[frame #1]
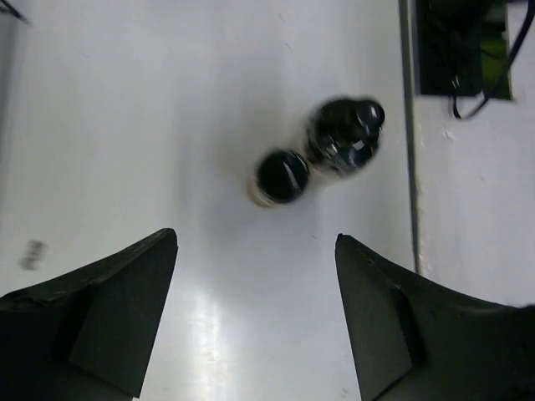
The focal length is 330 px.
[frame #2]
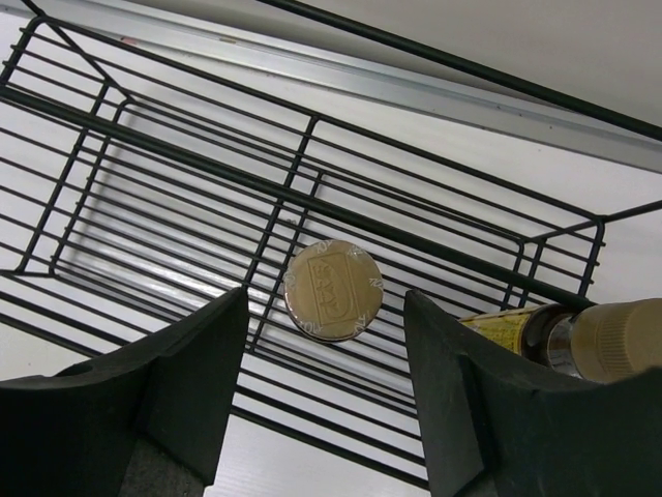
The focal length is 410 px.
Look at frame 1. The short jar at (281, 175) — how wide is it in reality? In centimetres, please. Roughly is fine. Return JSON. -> {"estimate_cm": 4}
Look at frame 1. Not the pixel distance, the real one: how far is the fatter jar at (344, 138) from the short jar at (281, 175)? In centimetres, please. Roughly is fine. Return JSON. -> {"estimate_cm": 5}
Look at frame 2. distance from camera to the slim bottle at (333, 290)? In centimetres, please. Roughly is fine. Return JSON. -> {"estimate_cm": 11}
